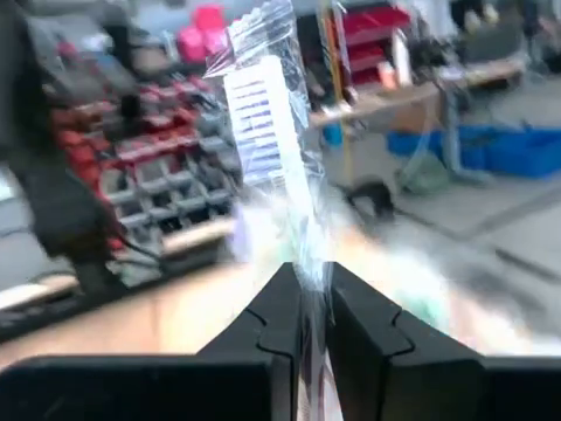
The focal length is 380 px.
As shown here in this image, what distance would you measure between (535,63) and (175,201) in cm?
476.5

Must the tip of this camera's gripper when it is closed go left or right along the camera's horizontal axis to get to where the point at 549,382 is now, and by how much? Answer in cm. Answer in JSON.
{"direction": "right", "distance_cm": 1.7}

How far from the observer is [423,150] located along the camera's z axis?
124.08 inches

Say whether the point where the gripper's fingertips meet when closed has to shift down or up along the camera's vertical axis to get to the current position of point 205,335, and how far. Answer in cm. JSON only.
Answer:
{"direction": "down", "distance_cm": 11.2}

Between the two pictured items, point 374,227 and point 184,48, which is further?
point 184,48

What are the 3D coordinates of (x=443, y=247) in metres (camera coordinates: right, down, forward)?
(0.900, 0.204, 2.096)

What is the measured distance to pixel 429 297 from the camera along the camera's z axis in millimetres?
371

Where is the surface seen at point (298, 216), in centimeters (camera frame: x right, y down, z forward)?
(0.5, 0.2, 9.8)

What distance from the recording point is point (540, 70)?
459.2 cm

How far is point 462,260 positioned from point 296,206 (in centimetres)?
207.2

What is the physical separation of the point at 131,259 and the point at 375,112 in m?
1.918

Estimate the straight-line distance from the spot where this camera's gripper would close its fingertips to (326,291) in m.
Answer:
0.021

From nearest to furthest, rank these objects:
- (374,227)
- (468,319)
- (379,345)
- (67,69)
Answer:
(379,345) → (67,69) → (468,319) → (374,227)

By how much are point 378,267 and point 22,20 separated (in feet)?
1.301

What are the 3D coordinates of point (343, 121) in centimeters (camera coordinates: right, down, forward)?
(35.3, -50.5, 214.6)

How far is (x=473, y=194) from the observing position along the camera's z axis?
2.644 metres

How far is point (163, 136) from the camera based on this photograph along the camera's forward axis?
2.027 meters

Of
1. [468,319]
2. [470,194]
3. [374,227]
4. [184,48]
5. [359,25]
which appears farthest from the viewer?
[359,25]

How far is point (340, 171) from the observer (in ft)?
11.710

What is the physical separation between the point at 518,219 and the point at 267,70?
98.61 inches

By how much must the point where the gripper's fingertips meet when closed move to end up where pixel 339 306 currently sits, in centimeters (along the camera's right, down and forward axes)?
(0.4, 0.2, -2.8)

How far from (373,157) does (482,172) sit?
111.2 centimetres

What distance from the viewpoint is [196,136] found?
204.0cm

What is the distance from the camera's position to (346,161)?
379.8cm

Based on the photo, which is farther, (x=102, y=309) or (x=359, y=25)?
(x=359, y=25)

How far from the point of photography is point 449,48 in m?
3.097
